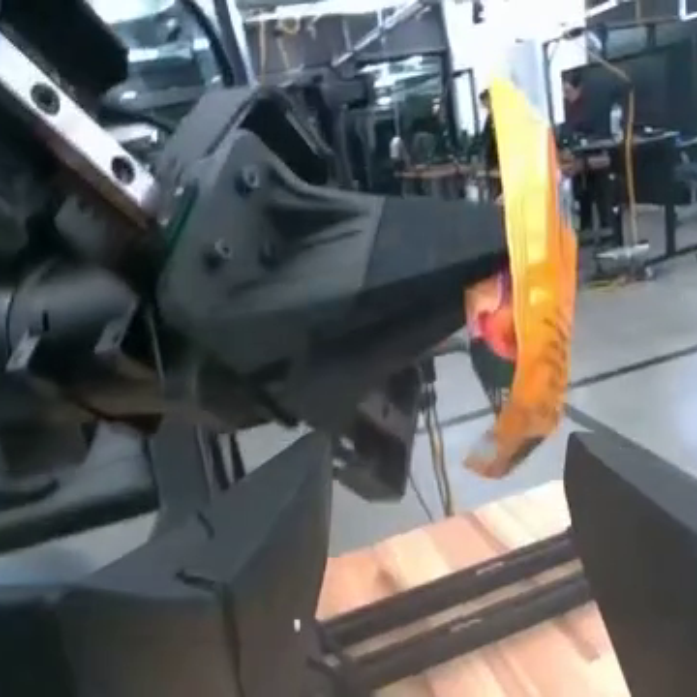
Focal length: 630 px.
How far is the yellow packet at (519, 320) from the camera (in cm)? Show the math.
Actual span ~ 7.7 cm
Edges: (507, 472), (536, 113)
Span in pixels = sqrt((536 - 507)**2 + (472 - 113)**2) = 360 px
Distance = focal length * actual span / span in pixels = 630 * 7.7 / 360 = 13.5 cm
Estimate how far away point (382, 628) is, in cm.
54.1
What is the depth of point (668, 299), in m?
3.865
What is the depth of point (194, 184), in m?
0.151
